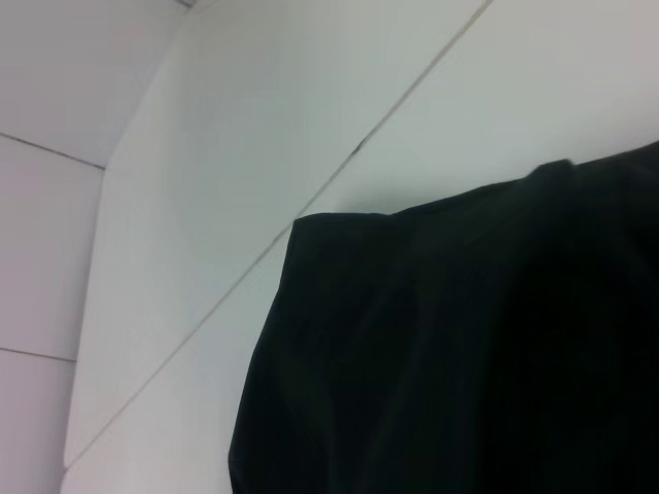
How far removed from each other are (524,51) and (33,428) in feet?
2.979

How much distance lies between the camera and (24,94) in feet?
3.490

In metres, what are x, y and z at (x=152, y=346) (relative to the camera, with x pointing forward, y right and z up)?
(0.705, -0.205, -0.110)

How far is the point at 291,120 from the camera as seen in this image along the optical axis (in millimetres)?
545

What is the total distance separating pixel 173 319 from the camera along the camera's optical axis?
67.1 cm

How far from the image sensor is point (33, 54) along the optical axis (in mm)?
1004

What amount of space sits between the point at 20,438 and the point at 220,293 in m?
0.551

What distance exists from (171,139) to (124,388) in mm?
346

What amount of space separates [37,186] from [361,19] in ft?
2.822

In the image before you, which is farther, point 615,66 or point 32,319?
point 32,319

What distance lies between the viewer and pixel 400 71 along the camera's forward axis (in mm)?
416

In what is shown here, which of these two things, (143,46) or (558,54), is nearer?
(558,54)

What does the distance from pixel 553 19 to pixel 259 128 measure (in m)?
0.346

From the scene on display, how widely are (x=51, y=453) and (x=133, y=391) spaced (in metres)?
0.327

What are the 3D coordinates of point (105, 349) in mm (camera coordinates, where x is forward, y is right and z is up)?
(880, -322, -141)

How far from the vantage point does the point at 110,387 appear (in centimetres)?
80.5

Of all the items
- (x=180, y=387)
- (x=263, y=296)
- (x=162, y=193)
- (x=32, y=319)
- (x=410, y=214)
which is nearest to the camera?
(x=410, y=214)

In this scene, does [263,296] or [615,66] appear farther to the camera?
[263,296]

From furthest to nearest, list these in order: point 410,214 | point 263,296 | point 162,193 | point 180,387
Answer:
point 162,193
point 180,387
point 263,296
point 410,214

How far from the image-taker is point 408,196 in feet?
1.220

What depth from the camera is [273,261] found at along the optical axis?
1.649 ft

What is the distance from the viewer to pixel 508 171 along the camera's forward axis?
0.308 m

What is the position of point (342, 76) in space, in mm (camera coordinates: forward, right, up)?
(487, 5, 134)
